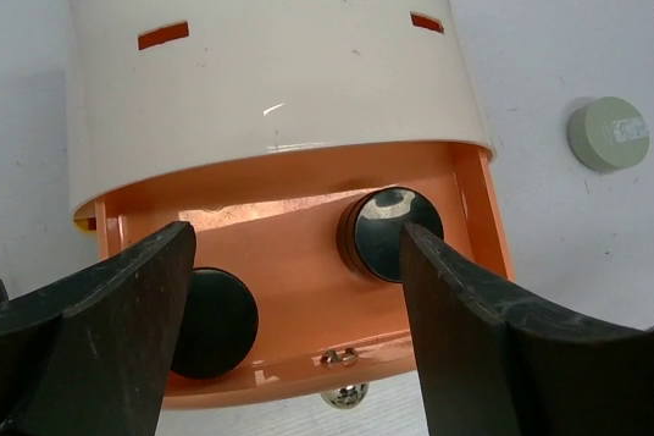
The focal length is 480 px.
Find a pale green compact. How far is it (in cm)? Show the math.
Pixel: (609, 133)
Opposite edges: (570, 147), (645, 122)
Apparent size = sqrt((645 - 570)^2 + (147 - 122)^2) = 79 px
Real size ≈ 8.1 cm
Distance = focal length * real size / apparent size = 480 * 8.1 / 79 = 49.2 cm
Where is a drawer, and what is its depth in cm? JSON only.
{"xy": [297, 248], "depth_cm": 23.1}
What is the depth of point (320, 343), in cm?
22.7
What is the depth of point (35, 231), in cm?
38.4
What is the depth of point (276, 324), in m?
0.225
